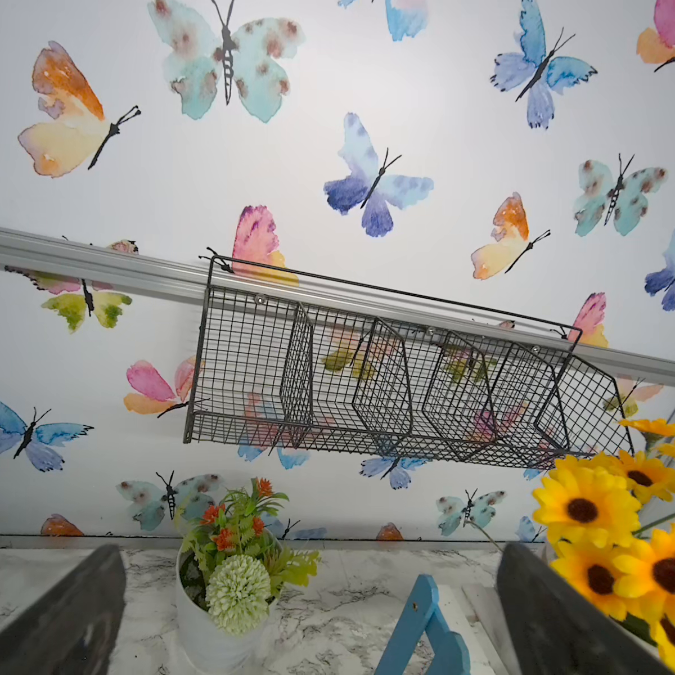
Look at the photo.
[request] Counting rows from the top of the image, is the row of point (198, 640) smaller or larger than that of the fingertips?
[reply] larger
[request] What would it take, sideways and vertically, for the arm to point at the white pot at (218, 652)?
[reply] 9.4 centimeters left, 38.2 centimeters down
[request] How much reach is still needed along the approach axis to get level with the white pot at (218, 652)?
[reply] 16.5 centimeters
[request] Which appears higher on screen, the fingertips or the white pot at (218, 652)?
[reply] the fingertips
